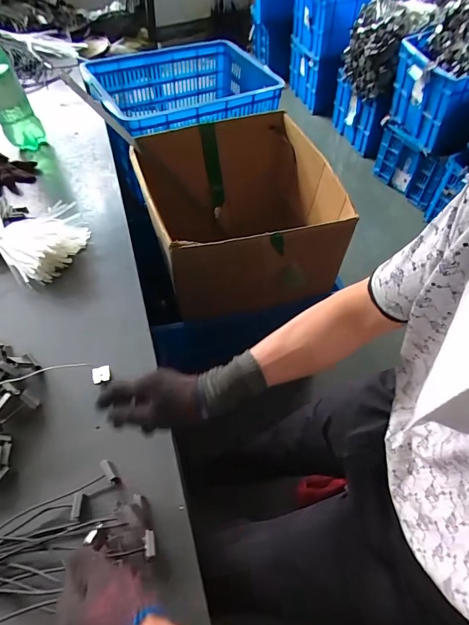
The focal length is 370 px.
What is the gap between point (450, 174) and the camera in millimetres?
1753

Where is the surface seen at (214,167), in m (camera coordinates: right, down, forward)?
(-0.066, -0.470, 1.203)

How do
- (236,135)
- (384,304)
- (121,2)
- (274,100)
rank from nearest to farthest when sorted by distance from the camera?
1. (384,304)
2. (236,135)
3. (274,100)
4. (121,2)

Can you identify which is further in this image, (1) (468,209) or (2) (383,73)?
(2) (383,73)

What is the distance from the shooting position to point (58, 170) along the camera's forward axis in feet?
3.554

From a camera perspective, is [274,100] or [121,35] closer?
[274,100]

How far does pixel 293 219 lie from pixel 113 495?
98.2 centimetres

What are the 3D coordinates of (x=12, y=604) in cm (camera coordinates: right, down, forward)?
(-28.7, 38.0, 48.2)

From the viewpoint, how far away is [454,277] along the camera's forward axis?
347 millimetres

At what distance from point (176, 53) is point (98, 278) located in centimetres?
117.8

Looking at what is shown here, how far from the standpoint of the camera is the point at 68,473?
0.611 metres

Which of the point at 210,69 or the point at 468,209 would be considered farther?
the point at 210,69

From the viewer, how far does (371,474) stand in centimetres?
57.1

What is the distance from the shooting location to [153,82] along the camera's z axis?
1.629 m

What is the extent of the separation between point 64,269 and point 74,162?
1.393ft

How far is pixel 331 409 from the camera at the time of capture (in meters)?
0.697

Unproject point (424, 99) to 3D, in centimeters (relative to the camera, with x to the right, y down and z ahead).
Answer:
(89.7, -101.1, 175.8)

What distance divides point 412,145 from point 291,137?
1.231 meters

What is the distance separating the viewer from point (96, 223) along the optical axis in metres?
0.893

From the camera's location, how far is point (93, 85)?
4.511 feet

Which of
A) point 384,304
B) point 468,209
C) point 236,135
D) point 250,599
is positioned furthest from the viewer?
point 236,135

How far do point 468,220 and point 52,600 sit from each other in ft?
2.089

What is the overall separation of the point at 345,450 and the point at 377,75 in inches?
84.22
